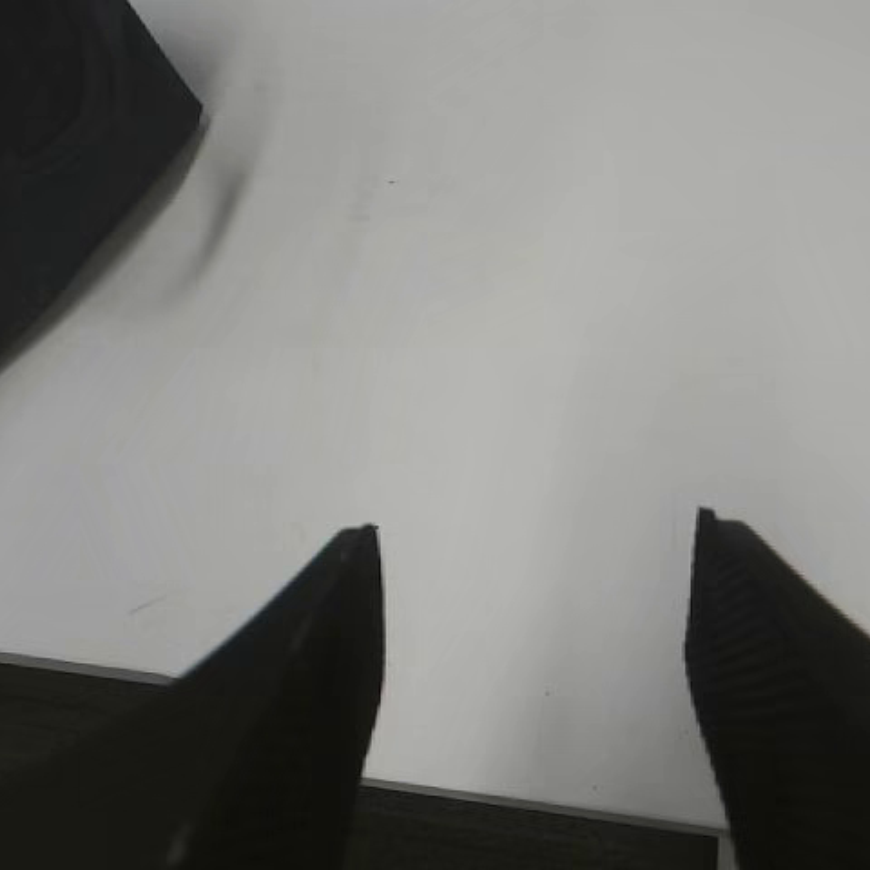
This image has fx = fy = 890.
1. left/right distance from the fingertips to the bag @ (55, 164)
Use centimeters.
Close to 20.1cm to the left.
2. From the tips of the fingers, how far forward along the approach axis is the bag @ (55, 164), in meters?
0.297m in the pointing direction.
